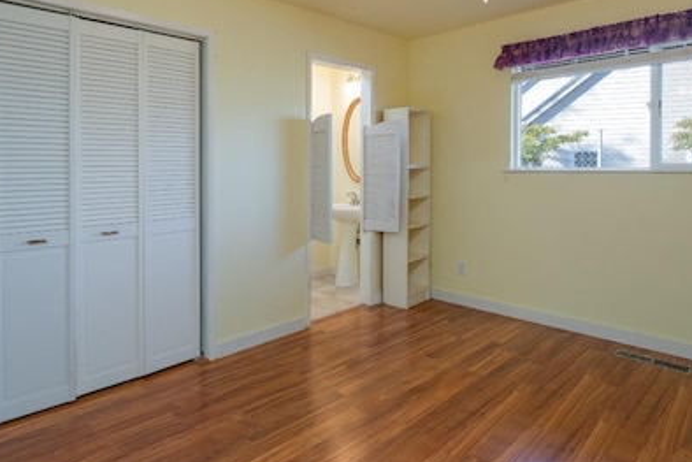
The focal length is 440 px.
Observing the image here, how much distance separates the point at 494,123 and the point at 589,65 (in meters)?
0.80

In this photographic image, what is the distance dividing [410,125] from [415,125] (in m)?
0.05

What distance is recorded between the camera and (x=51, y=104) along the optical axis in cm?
215

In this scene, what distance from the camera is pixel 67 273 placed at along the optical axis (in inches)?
91.3

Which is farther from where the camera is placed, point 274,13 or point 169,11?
point 274,13

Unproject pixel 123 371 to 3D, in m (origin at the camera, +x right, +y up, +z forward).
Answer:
(-1.36, -0.84, 2.63)

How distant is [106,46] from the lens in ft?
7.61

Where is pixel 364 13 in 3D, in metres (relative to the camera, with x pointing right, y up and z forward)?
(0.14, 1.78, 3.47)

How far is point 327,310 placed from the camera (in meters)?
4.17

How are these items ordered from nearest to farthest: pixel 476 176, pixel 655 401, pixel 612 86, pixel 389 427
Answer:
pixel 389 427 → pixel 655 401 → pixel 612 86 → pixel 476 176

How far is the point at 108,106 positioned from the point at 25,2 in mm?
645

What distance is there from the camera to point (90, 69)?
2.27 metres

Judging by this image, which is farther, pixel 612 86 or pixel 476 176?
pixel 476 176

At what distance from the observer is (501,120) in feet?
12.9

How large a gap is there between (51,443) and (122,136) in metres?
1.62

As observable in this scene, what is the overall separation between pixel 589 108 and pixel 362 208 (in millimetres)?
1960

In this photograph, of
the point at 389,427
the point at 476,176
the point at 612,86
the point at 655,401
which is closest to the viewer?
the point at 389,427

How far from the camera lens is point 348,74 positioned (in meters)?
5.04

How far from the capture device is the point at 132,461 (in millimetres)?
1978

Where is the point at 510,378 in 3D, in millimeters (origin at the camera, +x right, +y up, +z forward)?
(970, -872, 2954)

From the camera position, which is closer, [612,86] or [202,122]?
[202,122]

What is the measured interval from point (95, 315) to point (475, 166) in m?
3.28

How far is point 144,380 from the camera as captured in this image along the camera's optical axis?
8.88 ft
